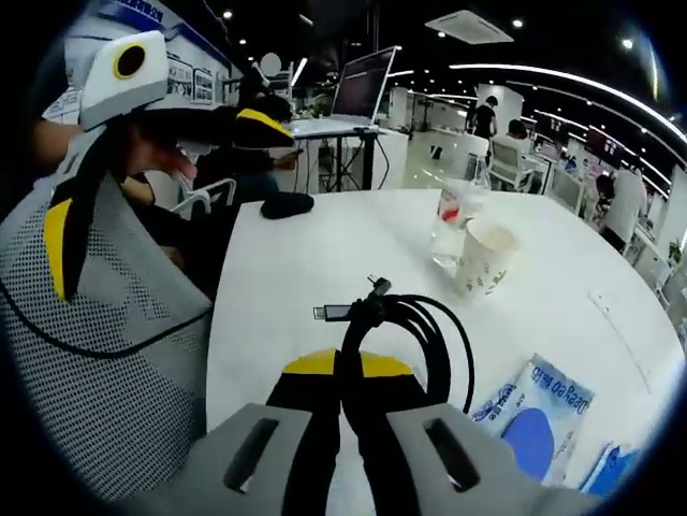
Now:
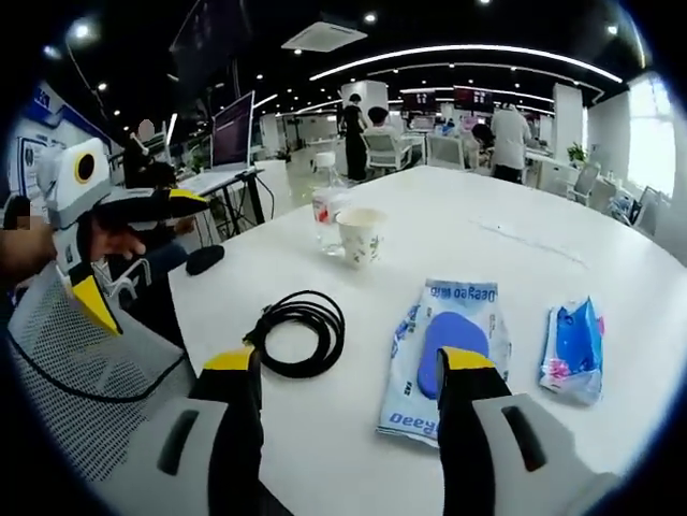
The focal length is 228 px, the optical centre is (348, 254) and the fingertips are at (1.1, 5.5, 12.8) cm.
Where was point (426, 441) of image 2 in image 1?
out of view
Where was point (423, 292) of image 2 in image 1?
[525, 369]
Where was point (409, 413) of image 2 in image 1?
out of view
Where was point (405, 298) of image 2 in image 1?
[502, 364]
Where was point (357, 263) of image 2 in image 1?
[468, 292]
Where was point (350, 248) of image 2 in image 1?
[467, 270]
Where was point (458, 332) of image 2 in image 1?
[534, 442]
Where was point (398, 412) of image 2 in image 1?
out of view
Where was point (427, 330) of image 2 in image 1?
[509, 424]
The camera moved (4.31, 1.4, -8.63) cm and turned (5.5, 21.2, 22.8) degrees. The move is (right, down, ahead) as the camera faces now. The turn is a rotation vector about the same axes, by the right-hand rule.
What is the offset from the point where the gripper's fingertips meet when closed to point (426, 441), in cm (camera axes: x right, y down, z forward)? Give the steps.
Same point in image 1: out of view, so can't triangulate
Depth by eye ≈ 12.5 cm
Right of the camera ≈ 6.2 cm
Down from the camera ≈ 14.6 cm
From the fingertips = (right, down, depth) - fingertips = (6.2, 14.6, 12.5) - (1.1, 5.5, 12.8) = (5.1, 9.1, -0.3) cm
Would closing now pinch that exact spot? no
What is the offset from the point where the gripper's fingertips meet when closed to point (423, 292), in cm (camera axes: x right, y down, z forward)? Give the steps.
Same point in image 1: (525, 369)
Lens distortion: too large to triangulate
Depth by eye ≈ 28.9 cm
Right of the camera ≈ 10.0 cm
Down from the camera ≈ 5.1 cm
From the fingertips = (right, down, depth) - fingertips = (10.0, 5.1, 28.9) - (1.1, 5.5, 12.8) = (8.9, -0.4, 16.1) cm
Would closing now pinch that exact spot? no
